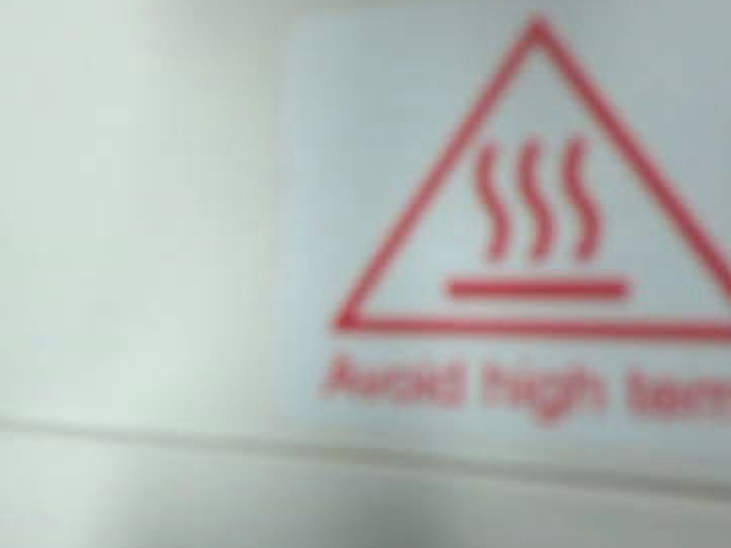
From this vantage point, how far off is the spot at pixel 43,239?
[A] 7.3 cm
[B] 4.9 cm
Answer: A
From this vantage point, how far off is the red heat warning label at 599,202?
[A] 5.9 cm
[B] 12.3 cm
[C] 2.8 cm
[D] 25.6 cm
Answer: A
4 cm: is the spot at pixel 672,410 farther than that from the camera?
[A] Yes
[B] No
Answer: A
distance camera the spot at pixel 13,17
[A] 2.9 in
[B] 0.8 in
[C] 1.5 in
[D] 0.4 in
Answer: A
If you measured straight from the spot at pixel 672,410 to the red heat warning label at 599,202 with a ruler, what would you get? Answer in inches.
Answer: 0.5 in
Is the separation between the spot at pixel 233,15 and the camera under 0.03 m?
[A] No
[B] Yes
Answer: A
